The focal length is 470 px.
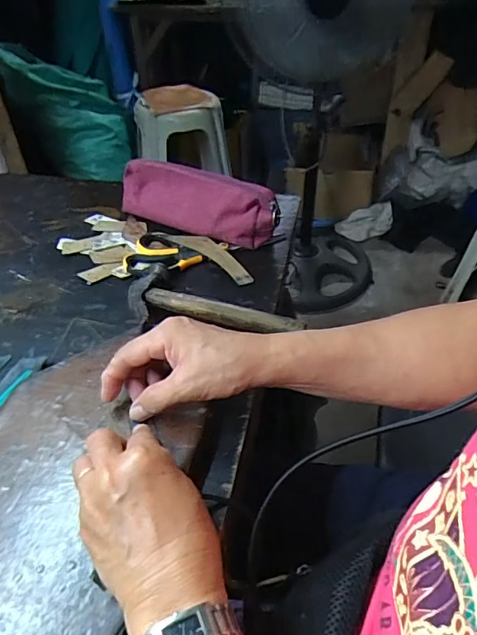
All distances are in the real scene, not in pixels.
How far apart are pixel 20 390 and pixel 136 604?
0.24 meters

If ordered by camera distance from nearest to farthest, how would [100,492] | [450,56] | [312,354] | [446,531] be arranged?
1. [446,531]
2. [100,492]
3. [312,354]
4. [450,56]

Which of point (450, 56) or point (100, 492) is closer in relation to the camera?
point (100, 492)

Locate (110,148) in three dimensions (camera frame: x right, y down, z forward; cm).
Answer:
(-51.0, -67.2, 186.4)

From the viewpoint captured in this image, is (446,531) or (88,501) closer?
(446,531)

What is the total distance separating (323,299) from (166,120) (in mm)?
780

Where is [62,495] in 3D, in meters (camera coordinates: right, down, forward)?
(-0.129, 0.129, 0.340)

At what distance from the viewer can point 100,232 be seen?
631mm

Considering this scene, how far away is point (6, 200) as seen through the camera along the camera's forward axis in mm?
719

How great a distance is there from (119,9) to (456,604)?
2.25m

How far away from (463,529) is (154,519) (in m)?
0.16

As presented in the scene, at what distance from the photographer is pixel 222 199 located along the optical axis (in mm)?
578

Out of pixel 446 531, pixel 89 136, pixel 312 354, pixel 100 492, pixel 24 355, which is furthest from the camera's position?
pixel 89 136

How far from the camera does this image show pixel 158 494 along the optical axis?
269 mm

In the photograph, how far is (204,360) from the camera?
34.7cm

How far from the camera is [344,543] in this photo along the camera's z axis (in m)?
0.43

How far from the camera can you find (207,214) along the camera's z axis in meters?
0.59

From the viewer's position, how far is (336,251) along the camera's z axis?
1.73 m

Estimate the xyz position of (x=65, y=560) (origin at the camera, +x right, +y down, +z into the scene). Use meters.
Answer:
(-0.114, 0.160, 0.308)

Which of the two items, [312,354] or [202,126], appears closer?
[312,354]

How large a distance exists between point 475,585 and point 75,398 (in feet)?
1.06

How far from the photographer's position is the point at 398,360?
0.35m

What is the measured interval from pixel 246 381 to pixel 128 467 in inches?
4.37
